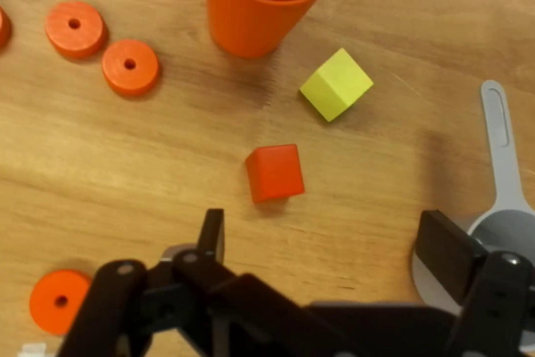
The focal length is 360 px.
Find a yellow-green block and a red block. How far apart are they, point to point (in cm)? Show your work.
Yellow-green block: pixel (337, 85), depth ≈ 25.1 cm
Red block: pixel (280, 171), depth ≈ 22.8 cm
Difference in the image plane ≈ 7.3 cm
Depth difference = 25.1 - 22.8 = 2.3 cm
Distance = √(difference in the image plane² + depth difference²) = √(7.3² + 2.3²) = 7.7 cm
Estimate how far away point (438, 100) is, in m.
0.300
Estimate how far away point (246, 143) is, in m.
0.262
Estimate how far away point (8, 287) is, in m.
0.219
